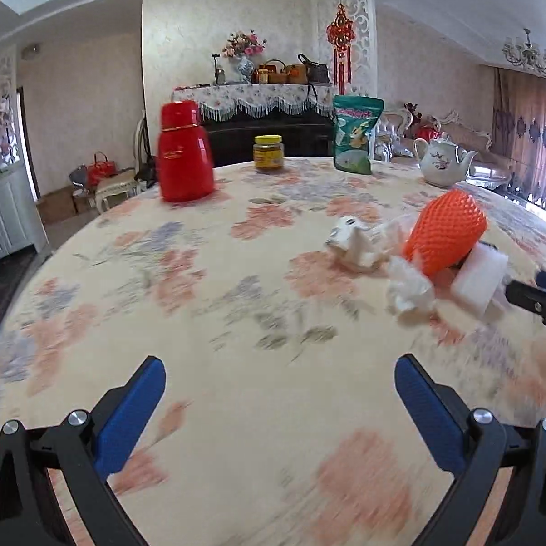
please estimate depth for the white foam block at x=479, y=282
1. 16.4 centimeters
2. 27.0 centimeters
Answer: 2
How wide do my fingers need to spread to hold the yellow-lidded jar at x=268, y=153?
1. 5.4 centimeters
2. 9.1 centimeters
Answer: 2
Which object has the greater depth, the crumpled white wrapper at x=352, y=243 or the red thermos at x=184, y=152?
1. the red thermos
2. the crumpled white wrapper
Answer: 1
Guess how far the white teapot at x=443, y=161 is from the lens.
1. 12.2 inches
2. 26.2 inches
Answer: 2
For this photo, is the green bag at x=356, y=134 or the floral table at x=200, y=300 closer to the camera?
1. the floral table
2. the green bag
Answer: 1
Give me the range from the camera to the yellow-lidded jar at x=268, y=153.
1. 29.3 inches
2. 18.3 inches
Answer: 1
